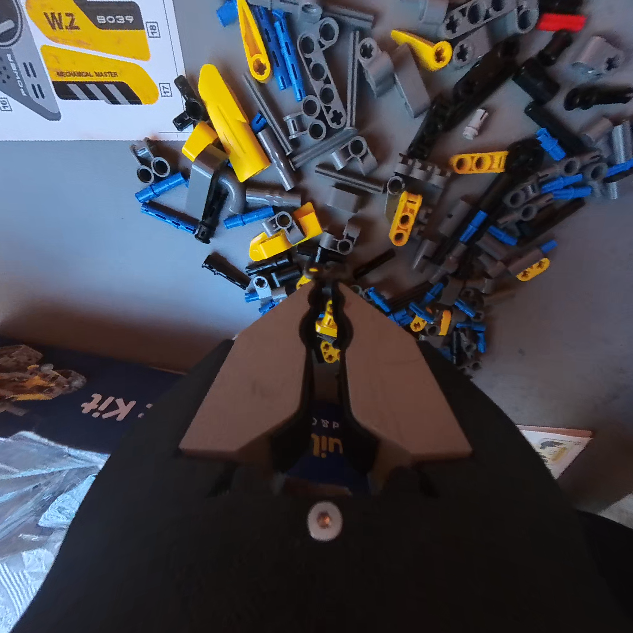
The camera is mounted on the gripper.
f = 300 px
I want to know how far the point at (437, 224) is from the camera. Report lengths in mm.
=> approx. 141 millimetres
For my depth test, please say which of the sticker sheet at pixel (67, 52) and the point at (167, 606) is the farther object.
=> the sticker sheet at pixel (67, 52)
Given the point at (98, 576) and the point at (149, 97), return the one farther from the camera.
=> the point at (149, 97)
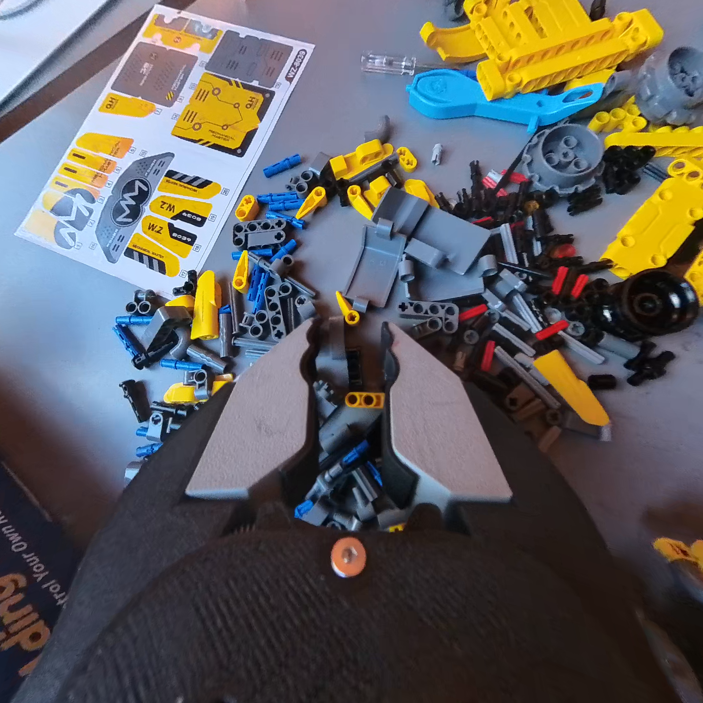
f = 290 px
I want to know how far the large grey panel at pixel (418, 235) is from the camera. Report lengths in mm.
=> approx. 160 millimetres
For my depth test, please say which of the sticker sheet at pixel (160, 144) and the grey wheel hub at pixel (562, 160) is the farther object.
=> the sticker sheet
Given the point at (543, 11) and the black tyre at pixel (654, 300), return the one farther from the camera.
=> the point at (543, 11)
